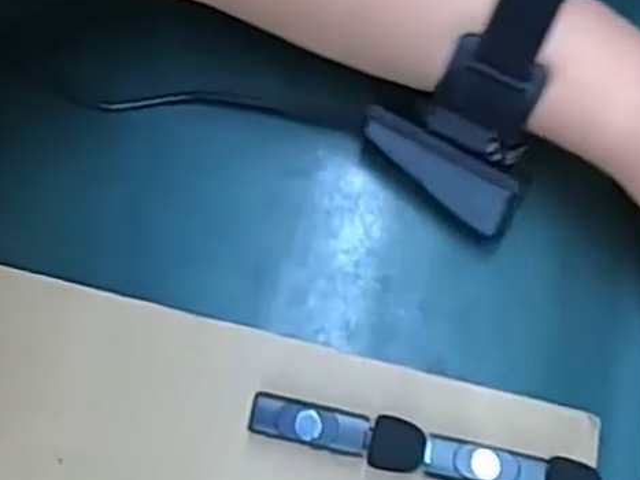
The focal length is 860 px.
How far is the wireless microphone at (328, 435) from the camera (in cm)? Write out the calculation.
Opposite edges: (249, 416), (425, 451)
Real size across the line of sight ~ 6.8 cm
Apparent size = sqrt((425 - 249)**2 + (451 - 416)**2) = 179 px
Depth = focal length * real size / apparent size = 860 * 6.8 / 179 = 32.7 cm
